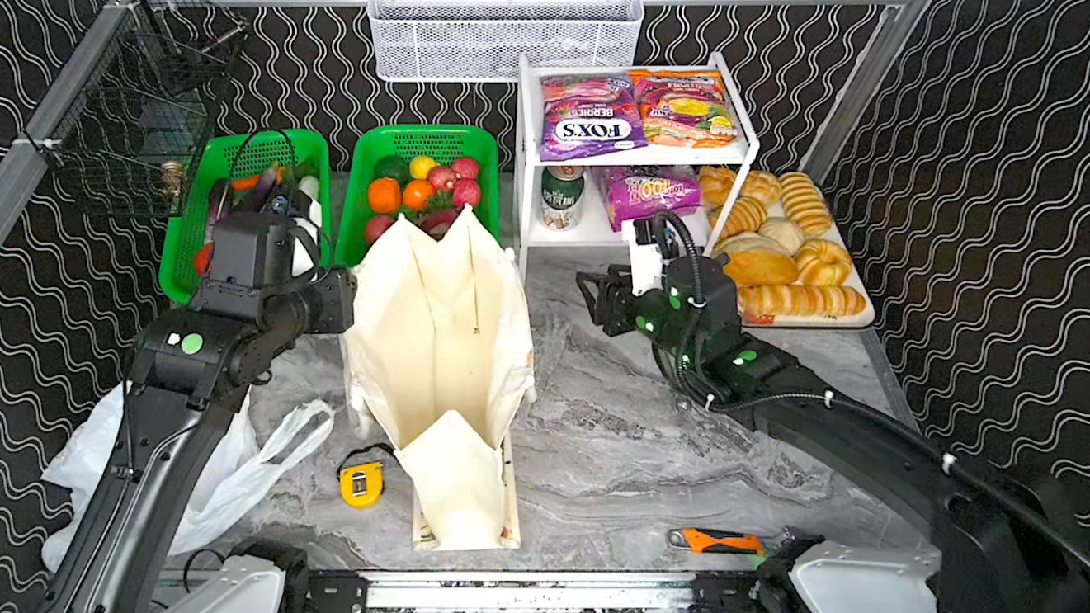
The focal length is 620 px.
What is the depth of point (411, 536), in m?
0.816
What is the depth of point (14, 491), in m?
0.717
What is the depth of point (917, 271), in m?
0.946
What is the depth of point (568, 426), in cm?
90.9
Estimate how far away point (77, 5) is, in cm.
83.2
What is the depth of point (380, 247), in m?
0.771
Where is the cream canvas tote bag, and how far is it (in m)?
(436, 339), 0.989 m
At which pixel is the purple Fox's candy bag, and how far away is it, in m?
(578, 115), 0.794 m
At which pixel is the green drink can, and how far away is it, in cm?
(561, 188), 86.3 cm
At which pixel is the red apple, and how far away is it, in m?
(465, 190), 1.126 m
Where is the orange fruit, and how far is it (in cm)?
(385, 195), 112.8 cm
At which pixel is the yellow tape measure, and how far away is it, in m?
(362, 484), 0.840 m
